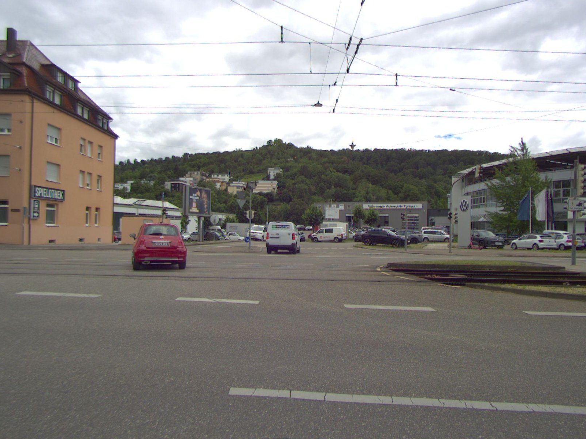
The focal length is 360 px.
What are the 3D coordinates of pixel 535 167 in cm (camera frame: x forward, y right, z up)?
(5764, 3791, 786)

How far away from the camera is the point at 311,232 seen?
50224mm

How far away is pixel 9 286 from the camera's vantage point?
6.28m

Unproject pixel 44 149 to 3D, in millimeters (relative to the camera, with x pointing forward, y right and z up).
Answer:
(30487, -21401, 5832)

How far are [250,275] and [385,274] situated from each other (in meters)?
3.62

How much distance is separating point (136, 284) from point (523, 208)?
52293mm

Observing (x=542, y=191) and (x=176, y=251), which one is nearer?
(x=176, y=251)

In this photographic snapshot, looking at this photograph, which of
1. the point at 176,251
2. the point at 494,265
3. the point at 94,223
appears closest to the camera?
the point at 176,251

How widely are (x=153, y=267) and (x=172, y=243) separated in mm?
966

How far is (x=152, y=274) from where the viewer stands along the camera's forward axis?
28.0 ft

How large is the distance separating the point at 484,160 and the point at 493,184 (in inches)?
530

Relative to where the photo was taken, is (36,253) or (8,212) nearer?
(36,253)

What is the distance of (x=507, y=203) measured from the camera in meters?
53.1

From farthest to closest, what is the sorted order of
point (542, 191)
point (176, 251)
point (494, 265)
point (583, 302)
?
point (542, 191)
point (494, 265)
point (176, 251)
point (583, 302)

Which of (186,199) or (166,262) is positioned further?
(186,199)

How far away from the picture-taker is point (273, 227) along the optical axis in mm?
21762

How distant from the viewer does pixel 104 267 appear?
9.88 m

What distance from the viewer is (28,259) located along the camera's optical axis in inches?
466

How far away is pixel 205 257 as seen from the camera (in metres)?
14.6

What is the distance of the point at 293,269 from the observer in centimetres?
1061

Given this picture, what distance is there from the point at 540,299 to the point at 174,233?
9.32m

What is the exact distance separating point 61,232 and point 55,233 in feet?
2.82

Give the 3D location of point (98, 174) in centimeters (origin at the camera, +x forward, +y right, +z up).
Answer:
(3902, -2137, 471)
